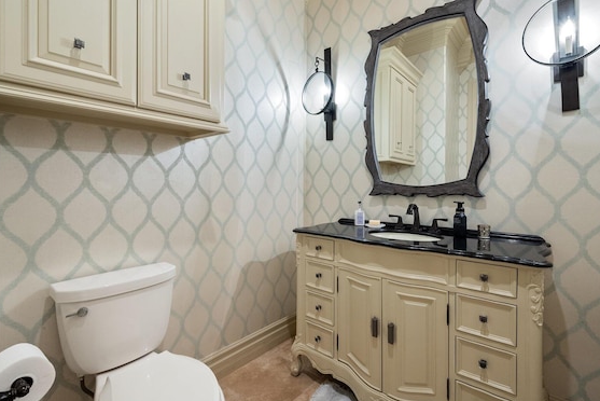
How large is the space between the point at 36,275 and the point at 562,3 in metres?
2.62

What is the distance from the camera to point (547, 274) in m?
1.52

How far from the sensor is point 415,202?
6.30 ft

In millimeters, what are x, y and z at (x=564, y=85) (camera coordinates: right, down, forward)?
(1247, -541, 1418)

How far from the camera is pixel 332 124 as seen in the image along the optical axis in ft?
7.52

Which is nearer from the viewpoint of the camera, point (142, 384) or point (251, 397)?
point (142, 384)

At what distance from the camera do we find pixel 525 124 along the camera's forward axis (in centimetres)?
154

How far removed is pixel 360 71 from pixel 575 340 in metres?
1.93

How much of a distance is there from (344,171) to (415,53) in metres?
0.89

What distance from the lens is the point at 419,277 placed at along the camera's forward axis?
4.56 feet

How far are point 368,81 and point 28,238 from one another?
204cm

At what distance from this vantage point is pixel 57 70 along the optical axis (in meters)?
1.02

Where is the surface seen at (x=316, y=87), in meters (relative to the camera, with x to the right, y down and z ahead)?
(0.12, -0.87, 2.32)

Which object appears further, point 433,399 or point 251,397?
point 251,397

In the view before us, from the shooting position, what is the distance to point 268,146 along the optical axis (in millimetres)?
2174

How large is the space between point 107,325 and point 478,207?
189 centimetres

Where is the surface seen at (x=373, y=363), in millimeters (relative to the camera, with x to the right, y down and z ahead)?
(367, 816, 1539)

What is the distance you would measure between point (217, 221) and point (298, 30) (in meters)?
1.65

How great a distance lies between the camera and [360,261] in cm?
159

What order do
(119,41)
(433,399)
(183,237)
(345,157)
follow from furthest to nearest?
(345,157) > (183,237) > (433,399) > (119,41)

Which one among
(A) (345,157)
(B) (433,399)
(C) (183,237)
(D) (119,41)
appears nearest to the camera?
(D) (119,41)

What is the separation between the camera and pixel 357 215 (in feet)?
6.57
